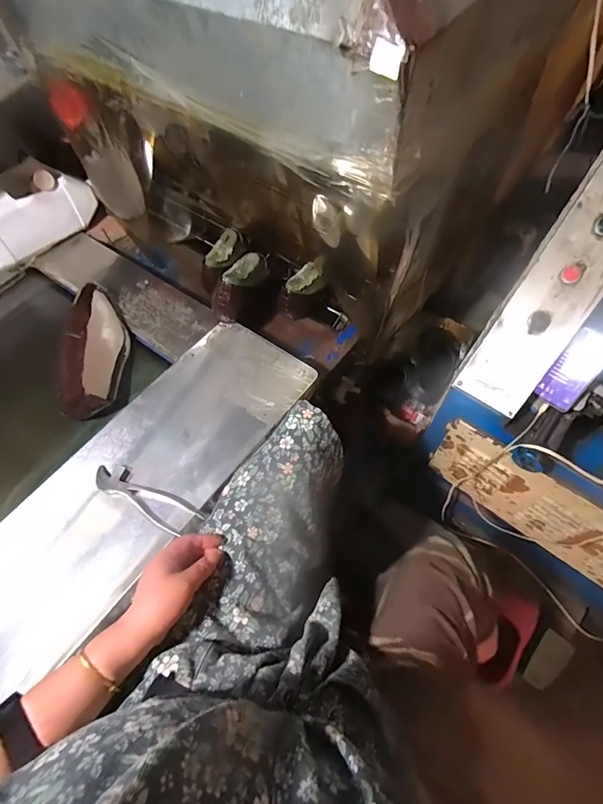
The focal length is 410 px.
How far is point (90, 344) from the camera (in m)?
0.689
